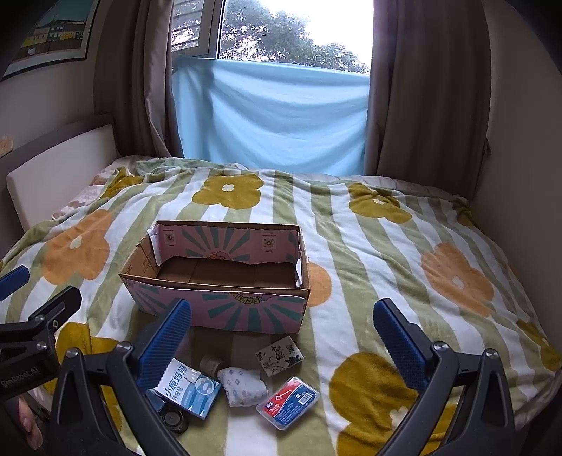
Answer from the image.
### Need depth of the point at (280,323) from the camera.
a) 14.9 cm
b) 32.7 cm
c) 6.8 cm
b

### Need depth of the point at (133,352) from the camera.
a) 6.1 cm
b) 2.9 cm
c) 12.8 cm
a

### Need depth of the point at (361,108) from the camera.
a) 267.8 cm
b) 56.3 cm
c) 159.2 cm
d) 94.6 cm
d

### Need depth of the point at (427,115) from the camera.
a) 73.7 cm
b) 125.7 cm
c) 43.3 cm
a

